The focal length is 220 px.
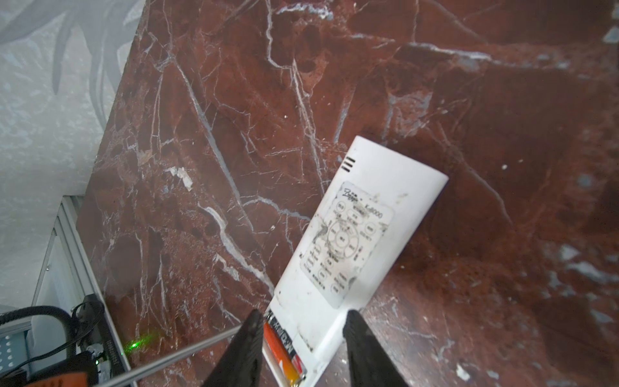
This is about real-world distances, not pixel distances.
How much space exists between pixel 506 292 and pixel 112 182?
44.2 centimetres

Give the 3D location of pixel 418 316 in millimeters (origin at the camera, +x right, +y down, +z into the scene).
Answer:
(67, 64, 123)

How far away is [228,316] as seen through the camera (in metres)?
0.196

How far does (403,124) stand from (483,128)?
3.8cm

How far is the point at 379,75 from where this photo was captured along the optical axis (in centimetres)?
14.0

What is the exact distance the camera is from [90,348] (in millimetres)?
288

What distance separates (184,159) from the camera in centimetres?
23.8

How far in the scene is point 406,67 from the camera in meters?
0.133

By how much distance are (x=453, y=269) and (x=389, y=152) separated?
0.222 ft

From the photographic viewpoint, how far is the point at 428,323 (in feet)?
0.396

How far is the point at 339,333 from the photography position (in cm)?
12.6

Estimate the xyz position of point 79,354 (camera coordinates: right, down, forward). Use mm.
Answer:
(-280, 189, 274)

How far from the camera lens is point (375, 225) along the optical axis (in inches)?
4.58

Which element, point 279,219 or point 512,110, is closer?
point 512,110

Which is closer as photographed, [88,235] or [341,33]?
[341,33]

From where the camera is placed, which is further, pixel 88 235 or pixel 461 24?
pixel 88 235

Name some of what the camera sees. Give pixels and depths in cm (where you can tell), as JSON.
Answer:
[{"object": "batteries", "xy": [280, 347], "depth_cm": 14.5}, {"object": "orange-handled screwdriver", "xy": [174, 355]}]

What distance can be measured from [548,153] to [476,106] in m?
0.037
